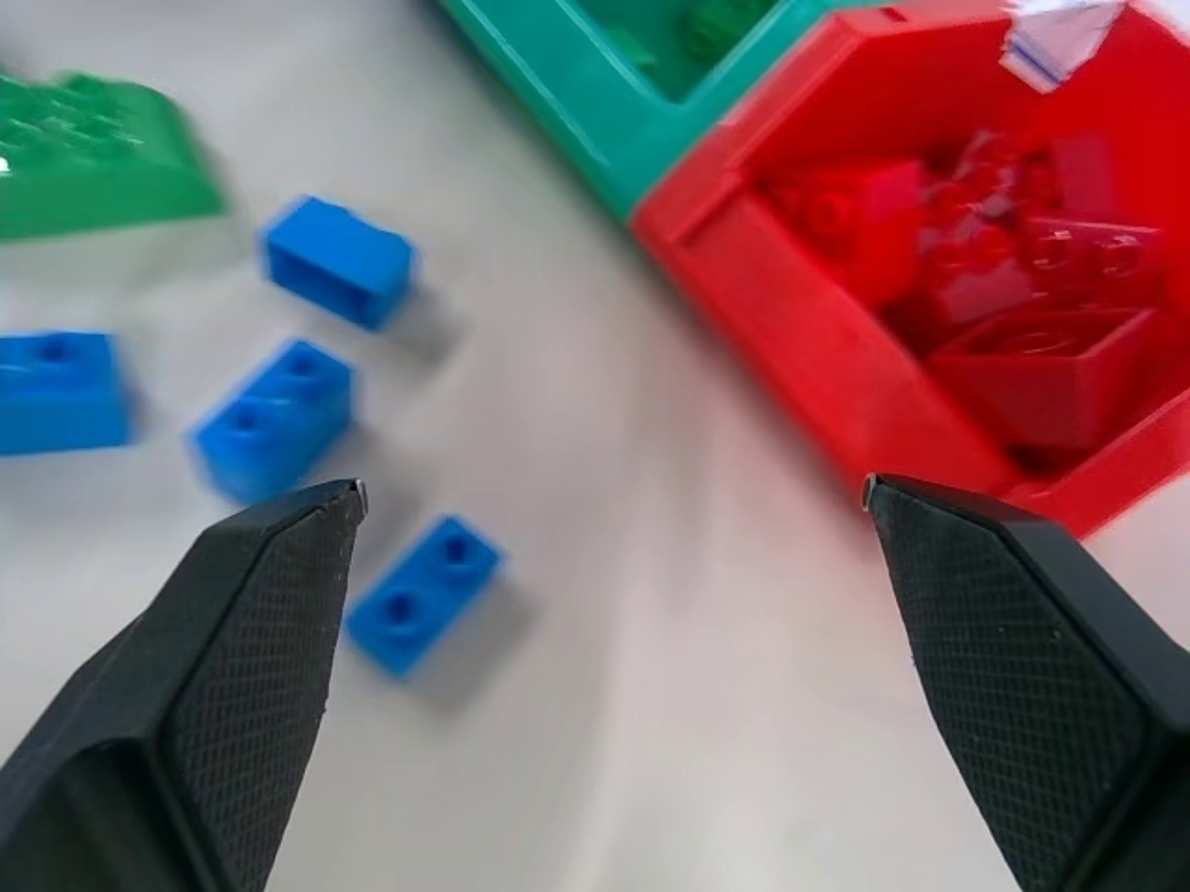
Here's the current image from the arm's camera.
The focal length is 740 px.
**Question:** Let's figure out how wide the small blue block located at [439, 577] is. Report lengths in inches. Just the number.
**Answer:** 0.6

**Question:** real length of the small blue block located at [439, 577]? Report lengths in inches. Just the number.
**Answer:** 1.3

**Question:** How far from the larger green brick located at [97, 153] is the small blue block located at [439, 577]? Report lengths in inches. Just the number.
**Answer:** 5.2

